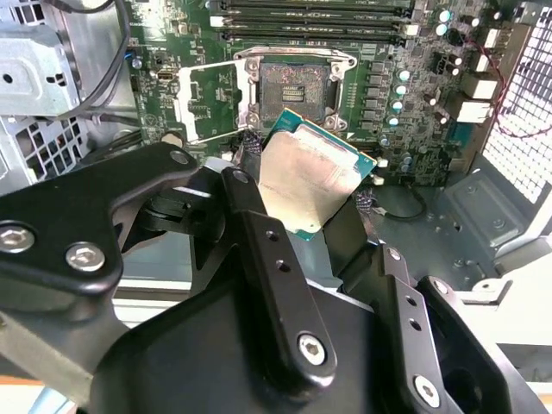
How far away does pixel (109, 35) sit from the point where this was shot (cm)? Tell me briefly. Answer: The depth of pixel (109, 35) is 29.2 centimetres.
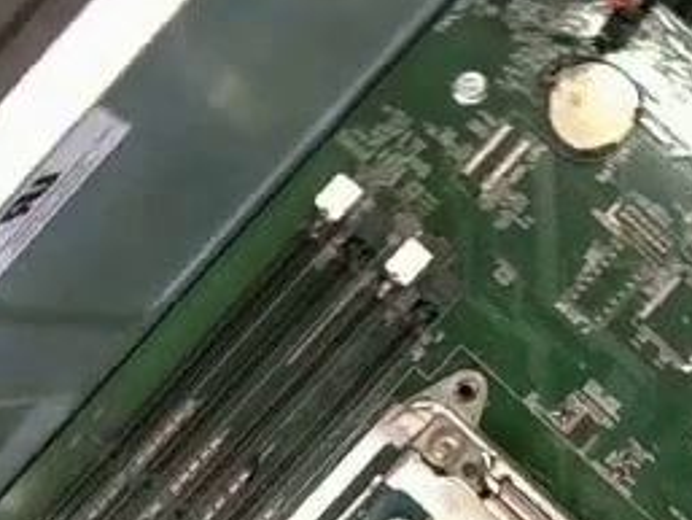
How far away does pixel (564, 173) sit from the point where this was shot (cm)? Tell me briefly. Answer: The depth of pixel (564, 173) is 24.7 centimetres.
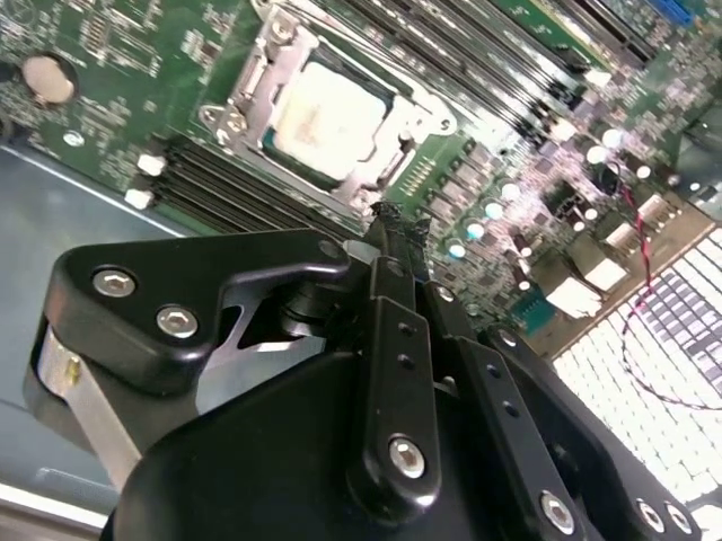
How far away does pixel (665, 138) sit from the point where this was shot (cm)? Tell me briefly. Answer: The depth of pixel (665, 138) is 20.7 centimetres.
